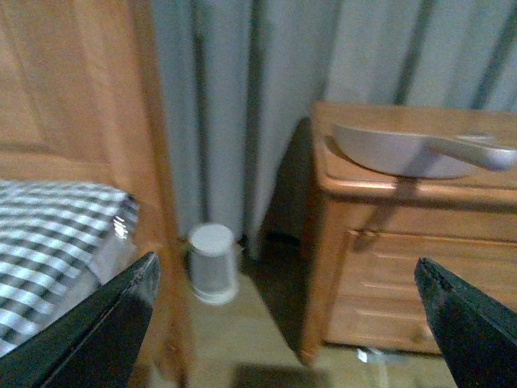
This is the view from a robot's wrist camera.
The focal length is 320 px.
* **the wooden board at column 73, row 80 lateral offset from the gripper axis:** left 216 mm
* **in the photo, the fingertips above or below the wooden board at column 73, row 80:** below
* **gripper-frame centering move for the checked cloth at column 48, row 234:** left 217 mm and down 121 mm
